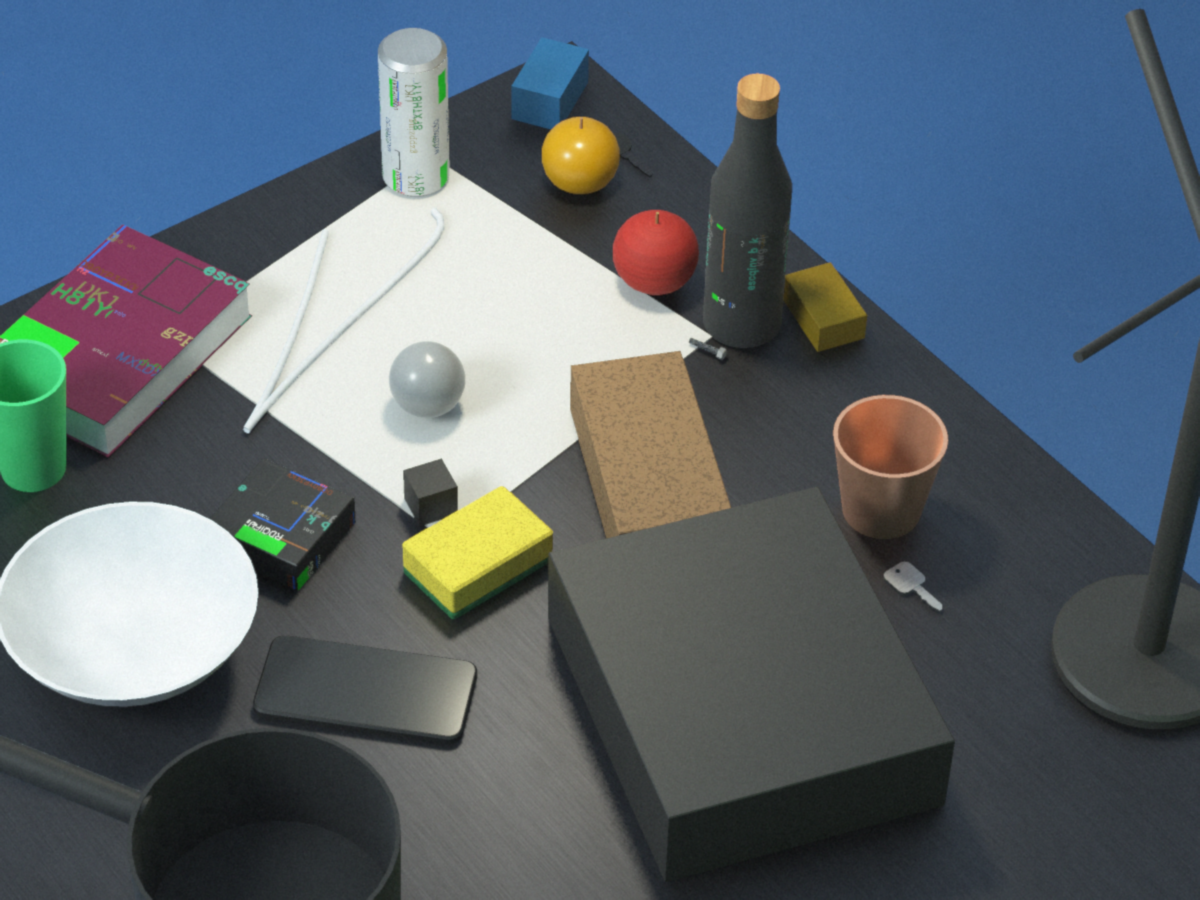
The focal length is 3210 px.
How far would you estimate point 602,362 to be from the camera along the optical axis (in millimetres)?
2355

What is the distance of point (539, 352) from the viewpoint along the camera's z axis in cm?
242.8

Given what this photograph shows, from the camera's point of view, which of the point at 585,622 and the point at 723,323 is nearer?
the point at 585,622

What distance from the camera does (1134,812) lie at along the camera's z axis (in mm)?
2141

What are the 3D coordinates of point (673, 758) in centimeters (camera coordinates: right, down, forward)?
(4.7, 19.9, 207.7)

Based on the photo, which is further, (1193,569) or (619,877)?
(1193,569)

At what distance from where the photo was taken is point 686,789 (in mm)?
2060

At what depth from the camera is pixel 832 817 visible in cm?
210.6

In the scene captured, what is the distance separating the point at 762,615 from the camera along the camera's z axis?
2162 millimetres

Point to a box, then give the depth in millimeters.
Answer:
[824,307], 2434 millimeters

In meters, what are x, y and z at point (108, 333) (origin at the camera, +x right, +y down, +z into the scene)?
(-0.365, -0.086, 2.384)

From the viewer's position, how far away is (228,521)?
2.27m

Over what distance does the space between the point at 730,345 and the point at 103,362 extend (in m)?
0.47

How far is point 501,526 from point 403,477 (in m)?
0.09

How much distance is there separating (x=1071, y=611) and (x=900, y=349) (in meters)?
0.29

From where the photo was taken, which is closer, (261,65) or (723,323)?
(723,323)

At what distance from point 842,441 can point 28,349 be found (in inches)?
22.99

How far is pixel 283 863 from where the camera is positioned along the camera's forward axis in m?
2.09

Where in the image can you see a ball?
[427, 379]
